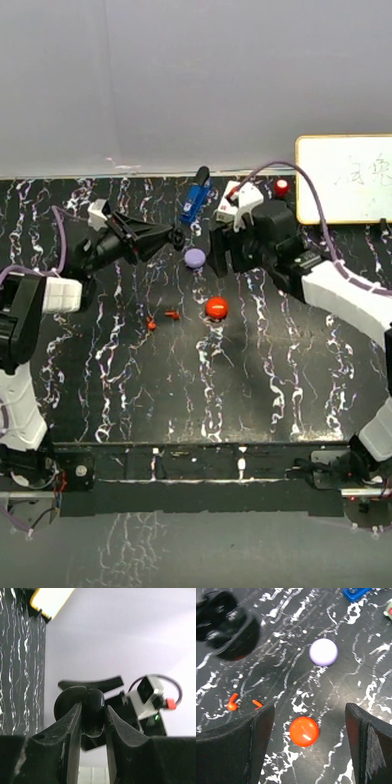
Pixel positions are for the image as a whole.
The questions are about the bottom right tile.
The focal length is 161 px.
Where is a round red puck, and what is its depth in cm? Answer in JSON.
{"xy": [304, 731], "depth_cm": 26.2}
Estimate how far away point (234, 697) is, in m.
0.305
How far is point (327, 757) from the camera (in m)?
0.272
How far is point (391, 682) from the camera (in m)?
0.274
